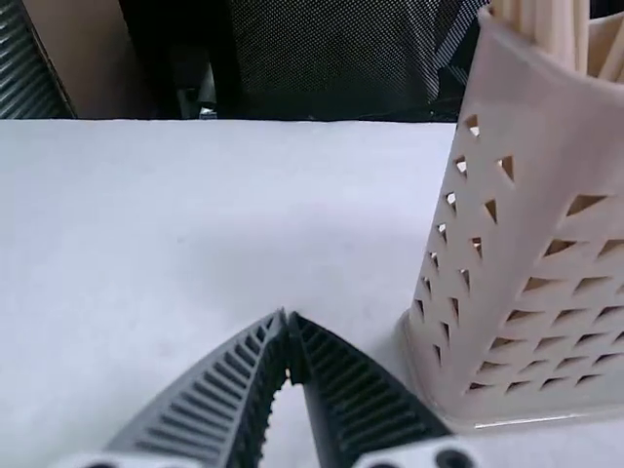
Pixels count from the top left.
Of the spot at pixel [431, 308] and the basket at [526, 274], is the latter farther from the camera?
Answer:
no
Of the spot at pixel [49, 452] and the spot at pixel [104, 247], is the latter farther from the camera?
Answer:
yes
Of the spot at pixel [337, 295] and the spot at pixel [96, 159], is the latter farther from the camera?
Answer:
yes
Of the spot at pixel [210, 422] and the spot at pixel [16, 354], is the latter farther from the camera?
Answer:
yes
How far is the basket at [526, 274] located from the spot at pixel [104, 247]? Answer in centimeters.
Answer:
23.5
